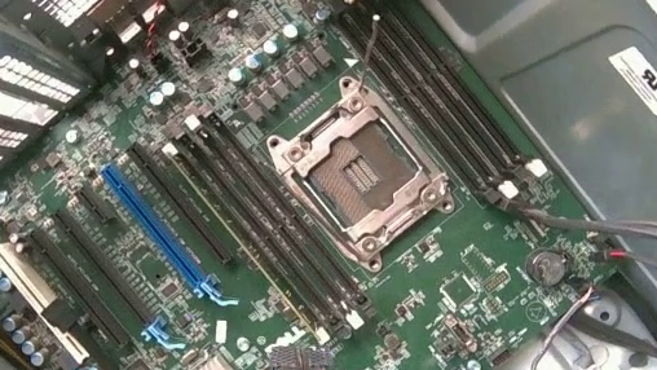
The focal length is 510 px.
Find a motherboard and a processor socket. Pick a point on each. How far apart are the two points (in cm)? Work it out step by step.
Motherboard: pixel (290, 171), depth ≈ 31.0 cm
Processor socket: pixel (356, 167), depth ≈ 30.8 cm
Offset in the image plane ≈ 4.0 cm
Depth offset = 31.0 − 30.8 = 0.2 cm
Straight-line distance = √(offset in the image plane² + depth offset²) = √(4.0² + 0.2²) = 4.0 cm
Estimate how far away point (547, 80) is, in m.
0.254
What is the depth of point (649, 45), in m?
0.184
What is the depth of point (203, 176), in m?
0.312
